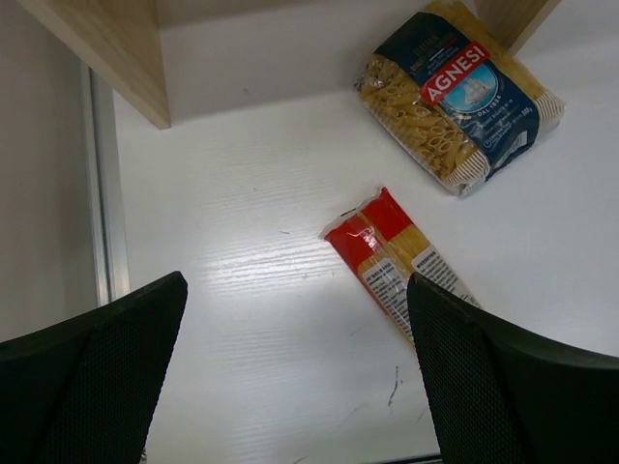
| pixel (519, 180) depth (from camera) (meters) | 0.410 |
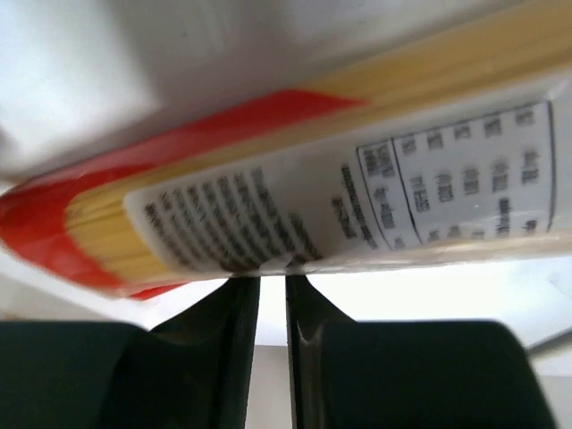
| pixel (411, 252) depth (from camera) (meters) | 0.076 |
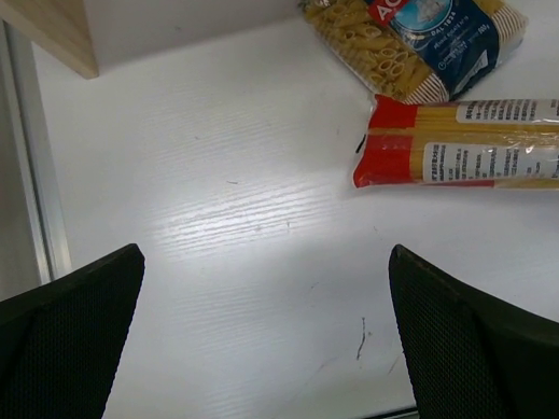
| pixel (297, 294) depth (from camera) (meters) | 0.409 |
